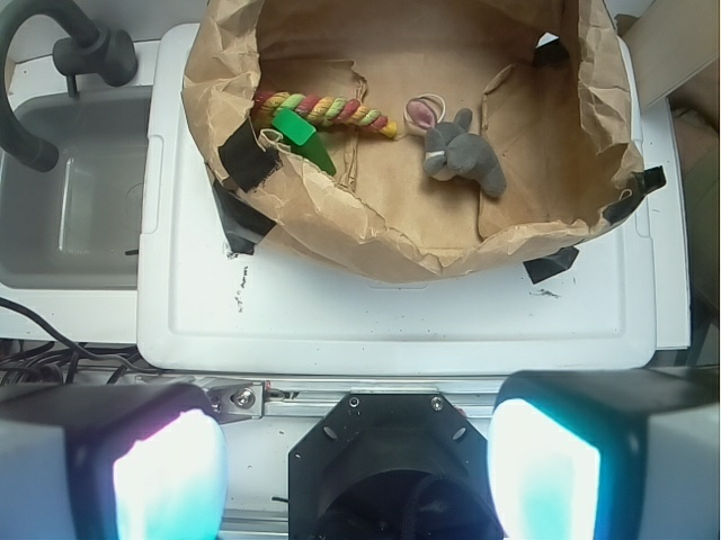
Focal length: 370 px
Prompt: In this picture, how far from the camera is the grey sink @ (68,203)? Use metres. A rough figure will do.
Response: ~0.35 metres

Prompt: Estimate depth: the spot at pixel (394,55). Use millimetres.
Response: ~301 millimetres

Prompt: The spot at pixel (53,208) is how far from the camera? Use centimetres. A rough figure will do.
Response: ~34 centimetres

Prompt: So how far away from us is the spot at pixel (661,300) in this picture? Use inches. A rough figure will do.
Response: ~11 inches

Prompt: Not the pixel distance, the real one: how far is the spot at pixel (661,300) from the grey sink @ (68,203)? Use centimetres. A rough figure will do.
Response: ~54 centimetres

